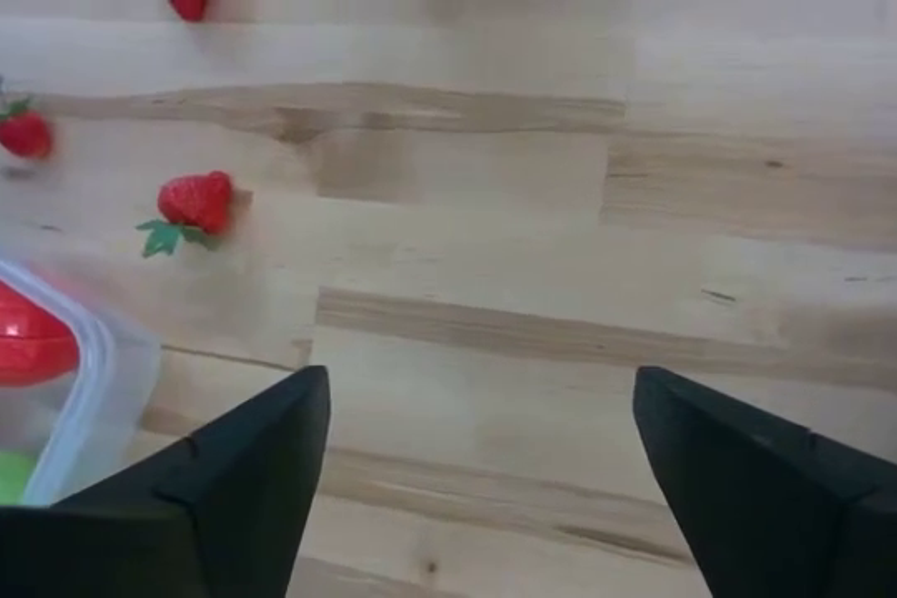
Q1. Would the small strawberry at column 22, row 130 remain out ahead of the end effector after it moves 110 mm forward? (yes/no)
A1. Yes.

Q2. State whether the small strawberry at column 22, row 130 appears left or right of the gripper.
A2. Left.

Q3. wrist camera: gripper needs up or down to point at the small strawberry at column 22, row 130?
A3. Up.

